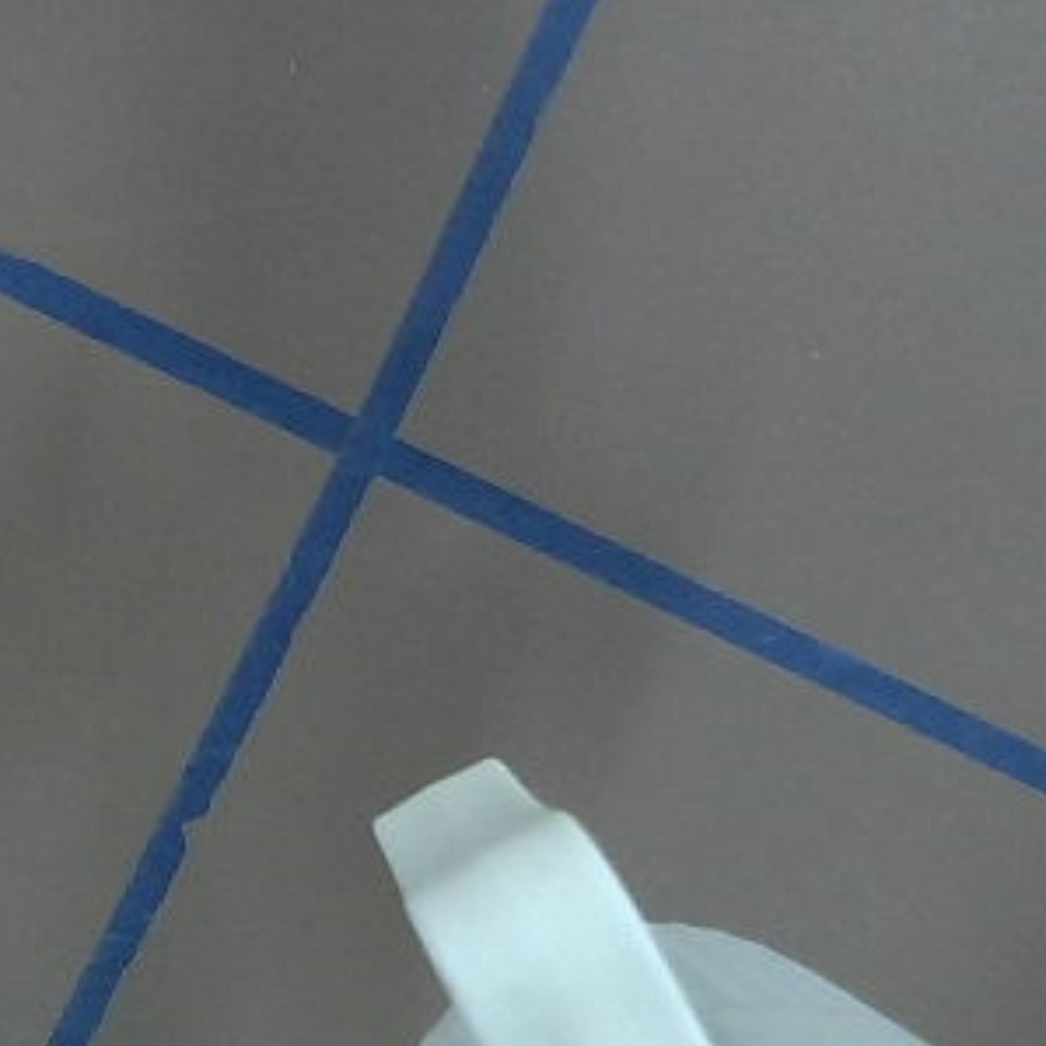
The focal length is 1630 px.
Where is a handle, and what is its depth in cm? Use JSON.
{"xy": [529, 925], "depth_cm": 14.7}
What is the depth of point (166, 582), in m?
0.384
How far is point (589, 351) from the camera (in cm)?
37.6
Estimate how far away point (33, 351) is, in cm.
37.2
